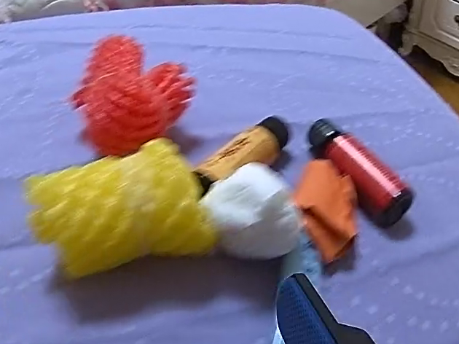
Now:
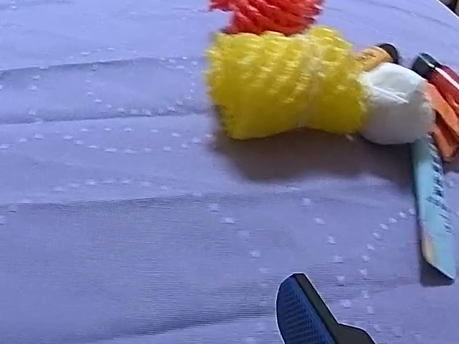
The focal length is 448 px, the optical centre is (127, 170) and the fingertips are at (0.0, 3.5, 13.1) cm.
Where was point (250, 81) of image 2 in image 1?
[64, 228]
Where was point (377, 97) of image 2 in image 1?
[226, 217]
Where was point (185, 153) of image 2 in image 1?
[21, 296]
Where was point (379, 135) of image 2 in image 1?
[239, 251]
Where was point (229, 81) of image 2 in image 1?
[46, 228]
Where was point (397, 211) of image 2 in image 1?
[252, 340]
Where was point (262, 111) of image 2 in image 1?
[84, 255]
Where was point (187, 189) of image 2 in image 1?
[15, 339]
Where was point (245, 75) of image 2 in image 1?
[59, 222]
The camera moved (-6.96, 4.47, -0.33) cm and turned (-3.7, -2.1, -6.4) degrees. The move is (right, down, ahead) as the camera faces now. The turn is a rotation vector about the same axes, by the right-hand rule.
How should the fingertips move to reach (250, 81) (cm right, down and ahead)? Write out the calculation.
Match in image 1: (64, 228)
Lens distortion: small
With the camera's turn undone = (64, 228) rotated by (3.7, 2.1, 6.4) degrees = (77, 192)
Shift in x = 77 − 250 = -173 px
Pixels from centre = 77 − 127 = -50 px
Depth = (focal length × move right − pixels from centre × move ahead) / shift = (448 × (-6.96) − (-50) × (-0.33)) / (-173) = (-3118.08 − 16.5) / (-173) = -3134.58 / (-173) = 18.1 cm
Right of the camera ≈ 5.2 cm
Down from the camera ≈ -3.8 cm
Offset = (right, down, depth) − fingertips = (5.2, -3.8, 18.1) − (0.0, 3.5, 13.1) = (5.2, -7.3, 5.0) cm
Between the fingers? no
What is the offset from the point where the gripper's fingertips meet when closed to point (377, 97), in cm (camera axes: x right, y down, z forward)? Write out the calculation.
Match in image 1: (226, 217)
Lens distortion: too large to triangulate
Depth by eye ≈ 17.6 cm
Right of the camera ≈ 11.2 cm
Down from the camera ≈ -3.3 cm
Offset = (right, down, depth) − fingertips = (11.2, -3.3, 17.6) − (0.0, 3.5, 13.1) = (11.2, -6.8, 4.5) cm
Between the fingers? no
